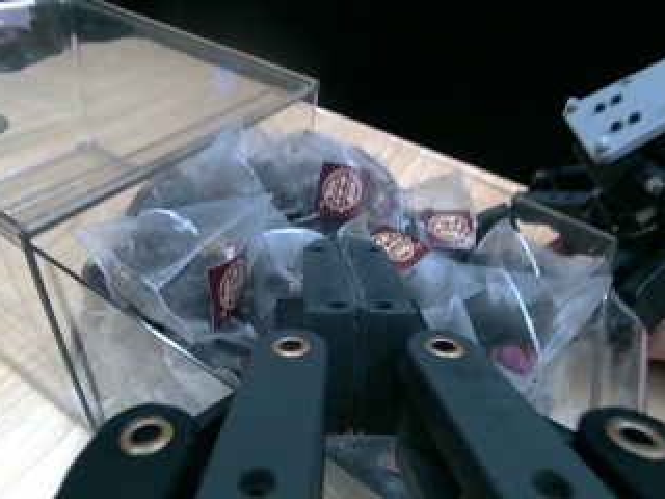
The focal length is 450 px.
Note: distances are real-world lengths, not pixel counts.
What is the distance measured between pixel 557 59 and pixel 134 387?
26.88 inches

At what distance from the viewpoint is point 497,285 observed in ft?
0.49

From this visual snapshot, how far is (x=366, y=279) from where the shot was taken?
94 mm

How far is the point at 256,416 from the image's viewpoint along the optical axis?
0.185 feet

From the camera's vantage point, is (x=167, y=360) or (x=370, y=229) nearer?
(x=167, y=360)

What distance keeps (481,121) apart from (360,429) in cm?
71.1

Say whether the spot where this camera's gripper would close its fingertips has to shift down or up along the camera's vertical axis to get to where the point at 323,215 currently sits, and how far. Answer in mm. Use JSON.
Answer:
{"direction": "up", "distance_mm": 21}

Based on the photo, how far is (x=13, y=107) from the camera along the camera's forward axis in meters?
0.26

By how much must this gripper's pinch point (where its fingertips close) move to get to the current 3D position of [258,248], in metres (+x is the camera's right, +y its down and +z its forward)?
(-0.024, -0.008, 0.030)

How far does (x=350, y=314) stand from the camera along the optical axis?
8.1 cm

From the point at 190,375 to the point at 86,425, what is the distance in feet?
0.36

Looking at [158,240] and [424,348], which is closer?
[424,348]

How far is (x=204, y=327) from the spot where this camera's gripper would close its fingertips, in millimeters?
39

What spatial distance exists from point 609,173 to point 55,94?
0.33 meters

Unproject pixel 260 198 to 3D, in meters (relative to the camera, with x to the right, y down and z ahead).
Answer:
(-0.024, -0.017, 0.146)

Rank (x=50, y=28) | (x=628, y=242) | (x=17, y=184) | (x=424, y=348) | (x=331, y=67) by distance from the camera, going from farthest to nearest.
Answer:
(x=331, y=67), (x=17, y=184), (x=50, y=28), (x=628, y=242), (x=424, y=348)

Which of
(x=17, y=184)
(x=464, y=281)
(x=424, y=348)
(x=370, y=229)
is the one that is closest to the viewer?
(x=424, y=348)

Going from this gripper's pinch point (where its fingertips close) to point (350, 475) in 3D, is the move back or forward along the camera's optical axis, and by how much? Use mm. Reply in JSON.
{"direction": "back", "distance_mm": 31}

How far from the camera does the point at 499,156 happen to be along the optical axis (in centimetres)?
72.8

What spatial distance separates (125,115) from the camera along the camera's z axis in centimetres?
29.2

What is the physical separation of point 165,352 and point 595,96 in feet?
0.77

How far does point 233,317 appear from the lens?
0.14 m

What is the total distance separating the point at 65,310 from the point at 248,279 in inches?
2.15

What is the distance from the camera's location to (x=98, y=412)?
0.553 feet

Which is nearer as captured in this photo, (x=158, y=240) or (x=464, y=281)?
(x=158, y=240)

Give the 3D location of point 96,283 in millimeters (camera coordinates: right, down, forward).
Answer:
(-71, 10, 130)

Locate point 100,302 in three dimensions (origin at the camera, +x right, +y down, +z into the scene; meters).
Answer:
(-0.060, 0.014, 0.112)
